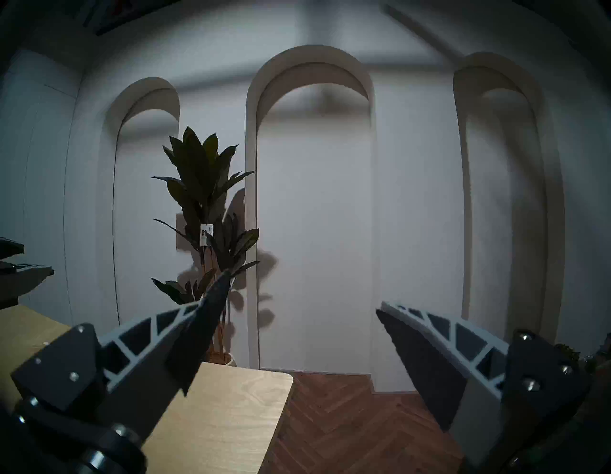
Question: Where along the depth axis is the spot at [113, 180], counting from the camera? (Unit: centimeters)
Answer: ~177.1cm

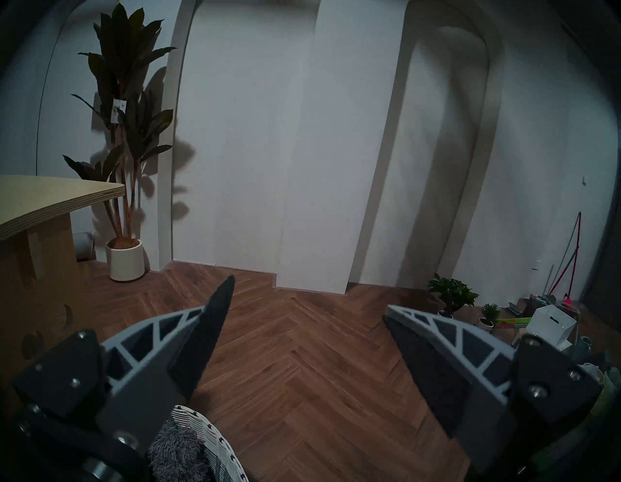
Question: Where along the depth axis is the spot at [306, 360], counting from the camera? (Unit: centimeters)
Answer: ~103.7cm

